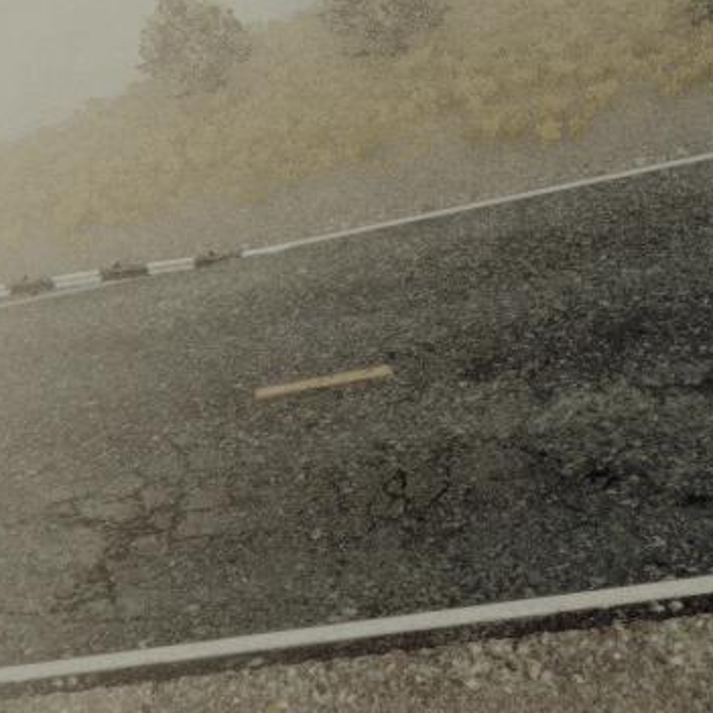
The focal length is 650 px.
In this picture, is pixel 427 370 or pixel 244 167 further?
pixel 244 167

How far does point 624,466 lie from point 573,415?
0.89 meters

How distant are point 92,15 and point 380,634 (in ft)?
88.0

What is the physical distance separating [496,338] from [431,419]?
1.80m

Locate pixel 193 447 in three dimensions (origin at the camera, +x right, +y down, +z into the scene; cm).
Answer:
(-260, 140, 1035)

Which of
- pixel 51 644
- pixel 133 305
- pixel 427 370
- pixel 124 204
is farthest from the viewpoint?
pixel 124 204

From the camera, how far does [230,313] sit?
12.0 meters

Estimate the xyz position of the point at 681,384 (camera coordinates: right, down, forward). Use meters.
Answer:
(4.46, 0.30, 9.96)

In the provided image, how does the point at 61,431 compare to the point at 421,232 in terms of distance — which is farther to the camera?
the point at 421,232

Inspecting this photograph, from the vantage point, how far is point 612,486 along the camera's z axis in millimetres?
9265

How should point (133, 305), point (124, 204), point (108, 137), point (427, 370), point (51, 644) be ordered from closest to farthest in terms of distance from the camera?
point (51, 644) < point (427, 370) < point (133, 305) < point (124, 204) < point (108, 137)

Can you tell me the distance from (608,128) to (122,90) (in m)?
14.6

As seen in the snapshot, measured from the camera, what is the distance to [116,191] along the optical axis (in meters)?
14.8

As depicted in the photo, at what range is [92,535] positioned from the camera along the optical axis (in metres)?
9.72

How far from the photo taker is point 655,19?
617 inches

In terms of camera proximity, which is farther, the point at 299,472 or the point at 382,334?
the point at 382,334

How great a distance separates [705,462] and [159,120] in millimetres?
14631

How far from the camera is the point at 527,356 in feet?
34.6

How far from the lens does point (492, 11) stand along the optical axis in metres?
17.8

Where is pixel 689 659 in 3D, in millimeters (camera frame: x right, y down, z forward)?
(3543, 3197, 8263)

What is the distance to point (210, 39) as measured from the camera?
16.9m

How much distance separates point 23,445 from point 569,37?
15725mm

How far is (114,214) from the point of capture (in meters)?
15.0
